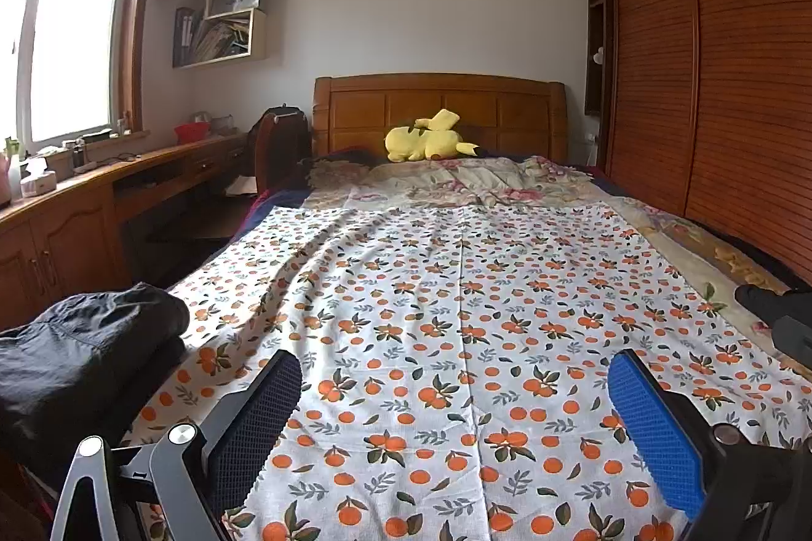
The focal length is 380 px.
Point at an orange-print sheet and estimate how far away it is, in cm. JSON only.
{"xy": [455, 462], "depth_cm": 36.0}
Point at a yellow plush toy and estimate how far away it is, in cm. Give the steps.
Location: (431, 138)
Edges: (385, 141), (456, 132)
Size in pixels = sqrt((456 - 385)^2 + (141 - 132)^2) = 72 px
Actual size: about 38.0 cm
Depth = focal length * actual size / size in pixels = 380 * 38.0 / 72 = 200.6 cm
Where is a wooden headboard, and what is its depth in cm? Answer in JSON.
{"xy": [506, 115], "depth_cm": 212.4}
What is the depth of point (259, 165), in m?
1.333
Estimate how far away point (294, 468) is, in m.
0.320
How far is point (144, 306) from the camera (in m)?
0.414
